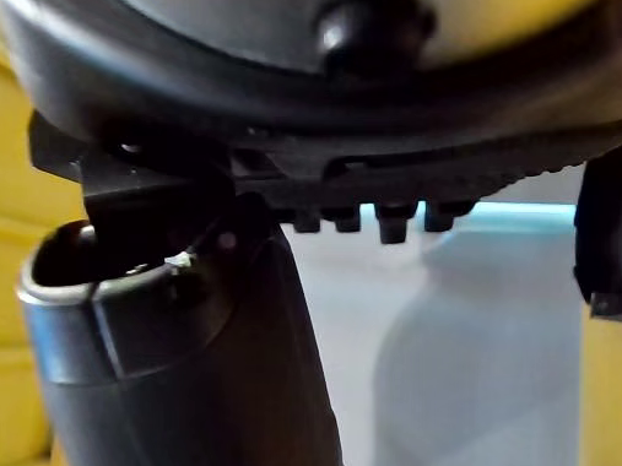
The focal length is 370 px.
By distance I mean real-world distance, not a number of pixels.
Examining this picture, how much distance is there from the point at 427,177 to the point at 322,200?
0.082 ft

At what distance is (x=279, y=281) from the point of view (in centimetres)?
6.6

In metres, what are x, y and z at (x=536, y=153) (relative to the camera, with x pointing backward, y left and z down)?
(-0.067, -0.041, -0.014)

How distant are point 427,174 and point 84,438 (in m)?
0.076

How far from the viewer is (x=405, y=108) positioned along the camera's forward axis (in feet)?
0.185

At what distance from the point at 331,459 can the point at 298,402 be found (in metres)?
0.021

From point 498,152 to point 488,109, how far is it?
0.044 ft

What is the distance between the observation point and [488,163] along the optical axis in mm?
69

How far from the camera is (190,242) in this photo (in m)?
0.062

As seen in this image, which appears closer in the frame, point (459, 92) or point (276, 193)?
point (459, 92)

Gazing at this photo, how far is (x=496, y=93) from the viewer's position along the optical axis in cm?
5.4

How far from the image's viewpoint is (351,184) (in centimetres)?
8.1

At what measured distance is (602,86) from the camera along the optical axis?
5.5cm

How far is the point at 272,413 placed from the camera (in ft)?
0.211

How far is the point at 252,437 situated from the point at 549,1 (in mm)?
77

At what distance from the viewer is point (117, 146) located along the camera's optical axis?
68 mm

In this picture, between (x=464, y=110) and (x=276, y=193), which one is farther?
(x=276, y=193)

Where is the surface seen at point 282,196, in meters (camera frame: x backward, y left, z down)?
(-0.089, 0.006, -0.008)

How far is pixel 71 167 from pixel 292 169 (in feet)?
0.139

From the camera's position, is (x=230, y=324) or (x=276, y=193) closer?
(x=230, y=324)

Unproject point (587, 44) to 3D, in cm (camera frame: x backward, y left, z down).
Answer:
(-5.1, -3.8, -2.6)
